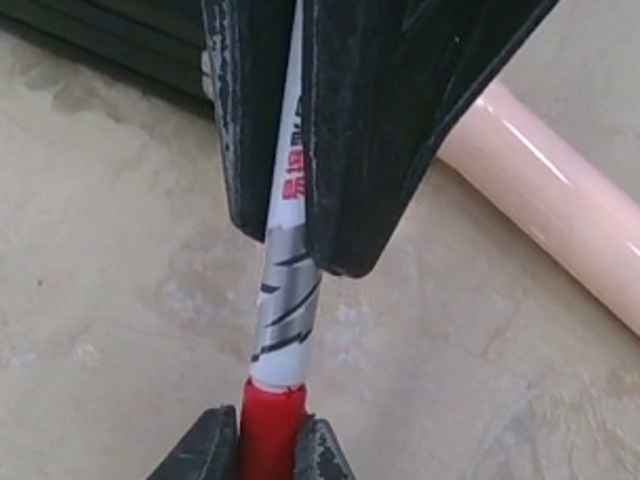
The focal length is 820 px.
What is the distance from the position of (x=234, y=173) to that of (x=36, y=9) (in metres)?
0.262

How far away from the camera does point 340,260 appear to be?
127 mm

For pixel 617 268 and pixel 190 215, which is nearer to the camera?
pixel 617 268

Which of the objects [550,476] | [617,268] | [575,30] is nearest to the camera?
[550,476]

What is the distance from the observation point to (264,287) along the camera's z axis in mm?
134

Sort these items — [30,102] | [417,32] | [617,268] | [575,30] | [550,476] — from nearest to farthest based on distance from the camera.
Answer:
1. [417,32]
2. [550,476]
3. [617,268]
4. [30,102]
5. [575,30]

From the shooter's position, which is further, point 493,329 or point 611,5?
point 611,5

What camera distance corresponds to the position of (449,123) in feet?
0.432

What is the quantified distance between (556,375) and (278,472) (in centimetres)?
16.8

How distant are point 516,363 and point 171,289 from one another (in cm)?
12.5

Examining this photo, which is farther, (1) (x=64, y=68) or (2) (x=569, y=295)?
(1) (x=64, y=68)

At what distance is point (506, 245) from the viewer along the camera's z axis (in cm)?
31.8

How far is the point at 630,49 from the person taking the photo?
1.320 ft

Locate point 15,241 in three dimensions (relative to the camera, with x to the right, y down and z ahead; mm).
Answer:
(-113, 1, 304)

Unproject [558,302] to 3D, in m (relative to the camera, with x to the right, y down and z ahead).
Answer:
(0.088, 0.023, 0.302)

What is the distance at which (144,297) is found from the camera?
291 millimetres

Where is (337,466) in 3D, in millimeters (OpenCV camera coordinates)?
(3, 33, 117)

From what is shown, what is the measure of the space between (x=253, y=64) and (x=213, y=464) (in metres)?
0.058

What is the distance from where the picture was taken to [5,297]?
288 millimetres

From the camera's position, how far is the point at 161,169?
0.332m

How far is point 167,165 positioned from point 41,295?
0.077 m

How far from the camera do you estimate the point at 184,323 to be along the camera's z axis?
286 mm

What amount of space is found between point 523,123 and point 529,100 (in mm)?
71
